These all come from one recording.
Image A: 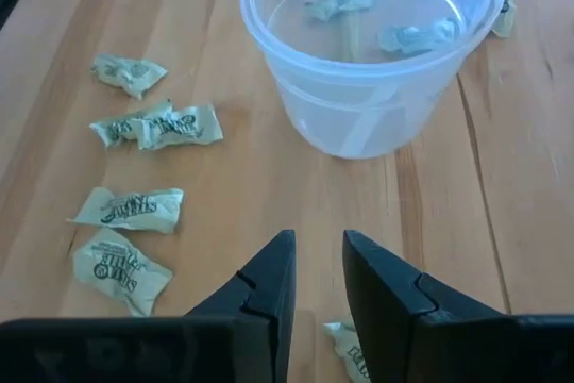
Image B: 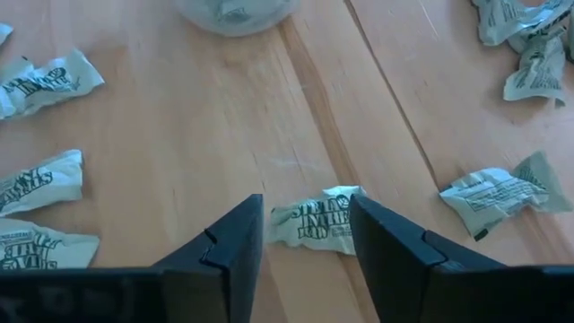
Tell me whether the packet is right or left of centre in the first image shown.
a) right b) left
b

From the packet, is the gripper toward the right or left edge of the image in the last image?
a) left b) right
a

